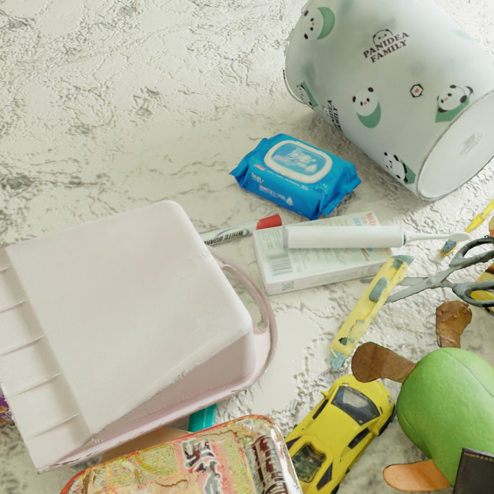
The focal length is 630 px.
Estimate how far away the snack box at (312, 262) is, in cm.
75.7
